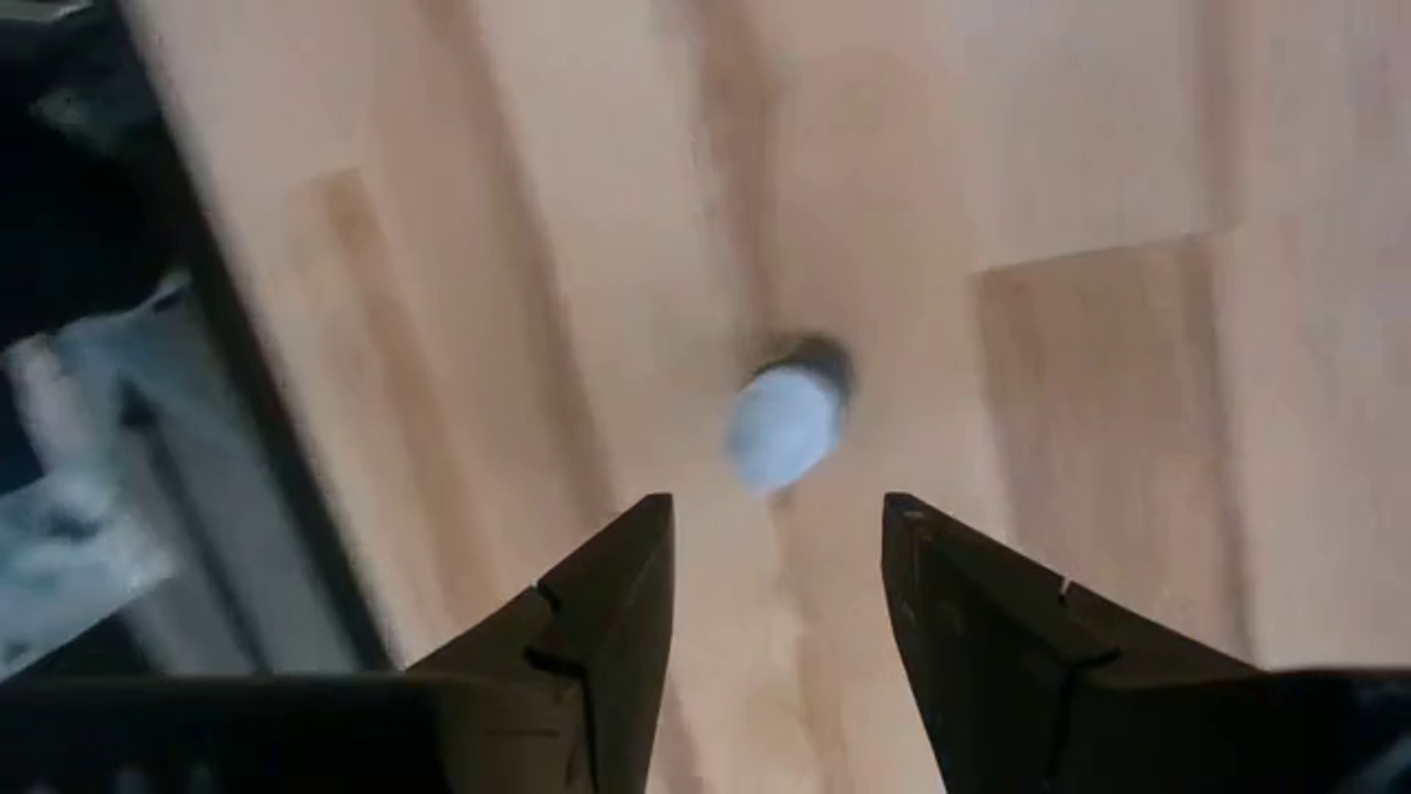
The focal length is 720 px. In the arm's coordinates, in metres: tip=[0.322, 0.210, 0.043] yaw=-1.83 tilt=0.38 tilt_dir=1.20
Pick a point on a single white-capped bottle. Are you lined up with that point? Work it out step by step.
Single white-capped bottle: at (785, 417)
Going straight down, the gripper lands at: (807, 482)
Gap right in the image ≈ -0.003 m
Gap up in the image ≈ 0.013 m
Image right, in the arm's axes = (cos(yaw), sin(yaw)) = (cos(-1.83), sin(-1.83)) = (-0.256, -0.967)
Image up, in the arm's axes = (-sin(yaw), cos(yaw)) = (0.967, -0.256)
Move = gap right × image right + gap up × image up = -0.003 × (-0.256, -0.967) + 0.013 × (0.967, -0.256) = (0.013, 0.000) m
Target = tip + move = (0.322, 0.210) + (0.013, 0.000) = (0.335, 0.210) m
Distance to move = √(0.013² + 0.000²) = 0.013 m
Lined up (within 0.02 m)? 0.013 < 0.02, so yes
